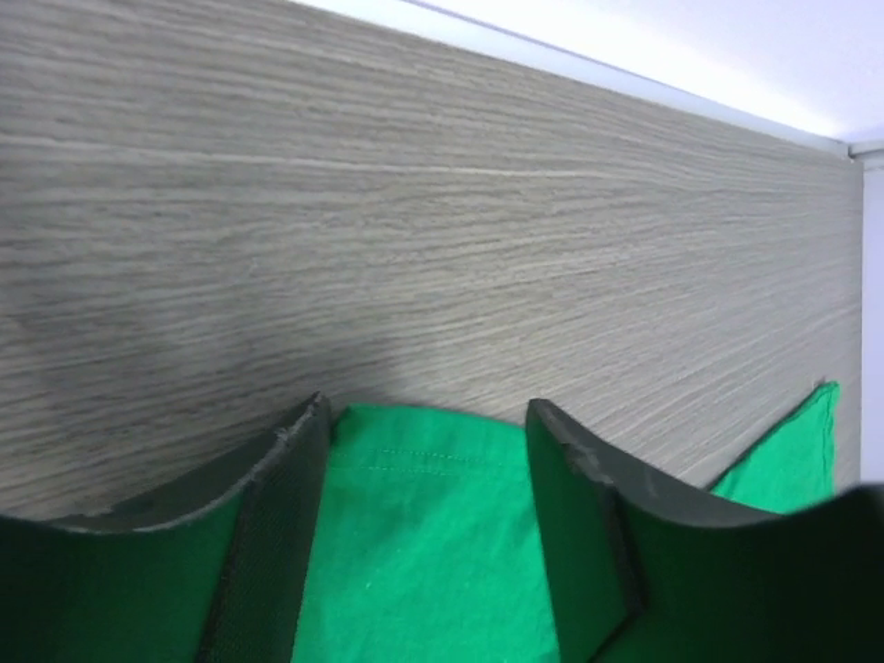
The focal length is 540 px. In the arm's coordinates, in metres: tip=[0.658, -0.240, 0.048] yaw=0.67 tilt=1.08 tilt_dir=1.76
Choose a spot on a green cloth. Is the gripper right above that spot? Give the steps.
Green cloth: pixel (788, 473)
Where the gripper would land: (380, 395)
Offset right in the image ≈ 0.380 m
Offset up in the image ≈ -0.082 m
Image right, in the arm's axes = (cos(yaw), sin(yaw)) = (cos(0.67), sin(0.67)) = (0.784, 0.621)
Image up, in the arm's axes = (-sin(yaw), cos(yaw)) = (-0.621, 0.784)
Move = offset right · image right + offset up · image up = 0.380 · (0.784, 0.621) + (-0.082) · (-0.621, 0.784) = (0.349, 0.172) m
New position = tip + move = (0.658, -0.240) + (0.349, 0.172) = (1.007, -0.068) m
Length of the move = √(0.349² + 0.172²) = 0.389 m
Lined up (within 0.02 m)? 0.389 ≥ 0.02, so no
